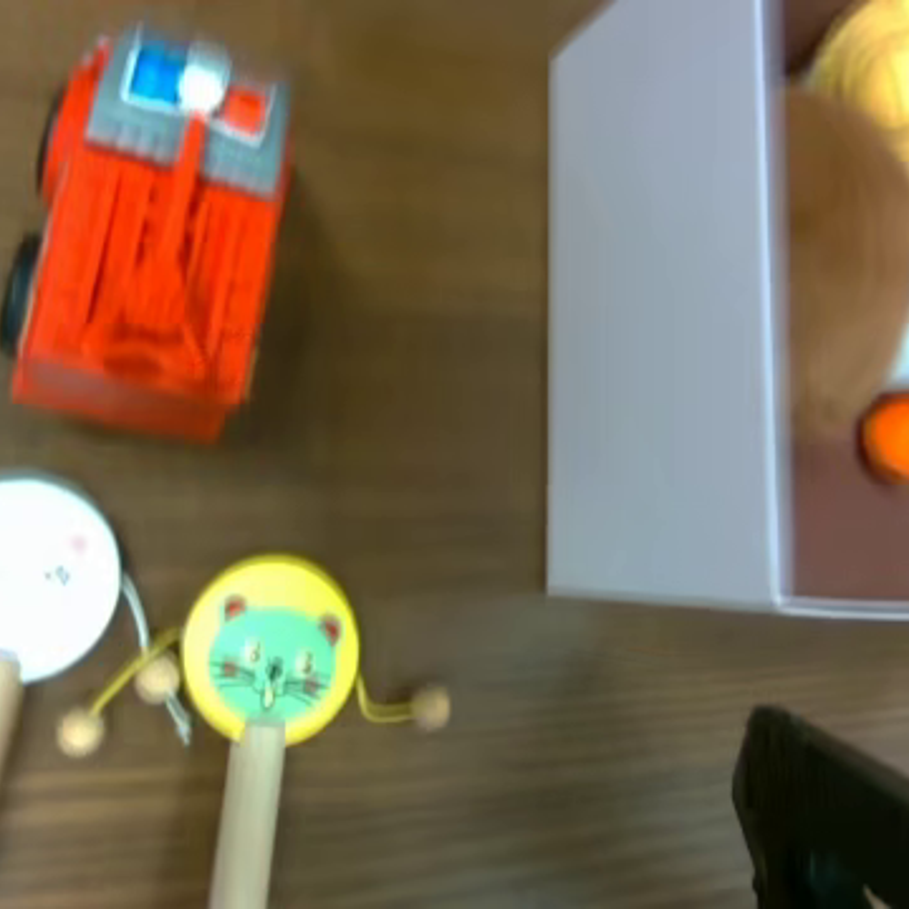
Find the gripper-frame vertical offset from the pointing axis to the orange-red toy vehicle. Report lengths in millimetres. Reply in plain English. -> Target offset 30 mm up.
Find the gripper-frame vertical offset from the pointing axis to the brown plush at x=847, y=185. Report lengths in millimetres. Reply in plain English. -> Target offset 42 mm up.
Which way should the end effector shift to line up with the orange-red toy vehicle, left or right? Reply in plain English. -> Left!
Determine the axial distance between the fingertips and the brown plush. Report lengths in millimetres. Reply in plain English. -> The brown plush is 153 mm ahead.
